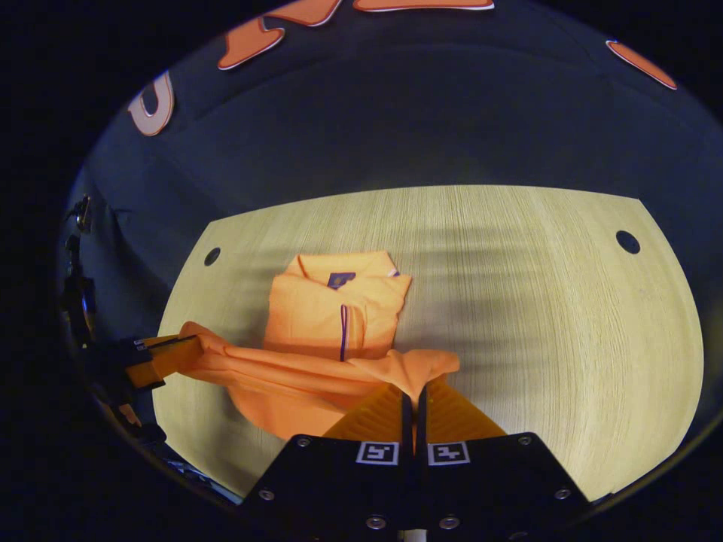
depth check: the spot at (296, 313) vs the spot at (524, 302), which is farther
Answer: the spot at (296, 313)
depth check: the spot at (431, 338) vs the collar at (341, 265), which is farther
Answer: the collar at (341, 265)
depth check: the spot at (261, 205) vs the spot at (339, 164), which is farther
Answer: the spot at (261, 205)
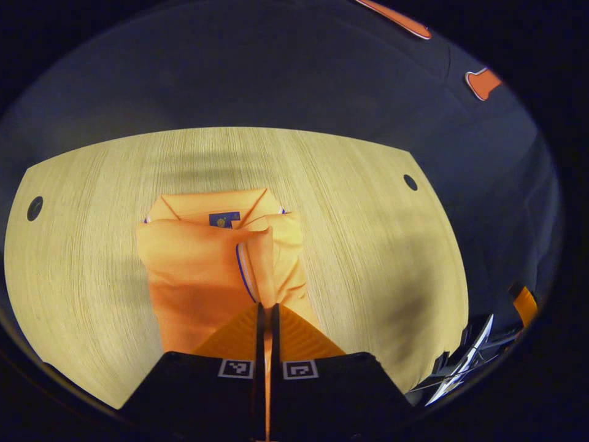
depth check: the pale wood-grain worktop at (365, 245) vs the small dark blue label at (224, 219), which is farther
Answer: the pale wood-grain worktop
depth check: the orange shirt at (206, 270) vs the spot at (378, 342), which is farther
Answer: the spot at (378, 342)
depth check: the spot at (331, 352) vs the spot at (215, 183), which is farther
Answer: the spot at (215, 183)
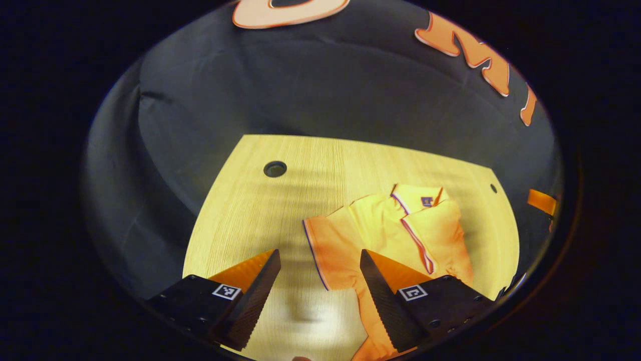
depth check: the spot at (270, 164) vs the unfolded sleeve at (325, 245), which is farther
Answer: the spot at (270, 164)
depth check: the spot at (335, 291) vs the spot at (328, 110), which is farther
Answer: the spot at (328, 110)
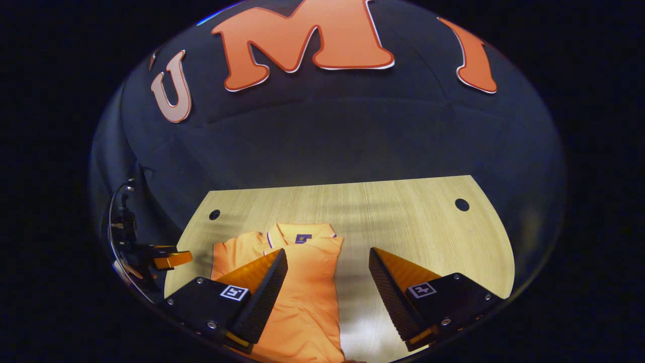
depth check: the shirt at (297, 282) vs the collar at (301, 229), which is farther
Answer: the collar
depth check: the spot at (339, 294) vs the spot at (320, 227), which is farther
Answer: the spot at (320, 227)
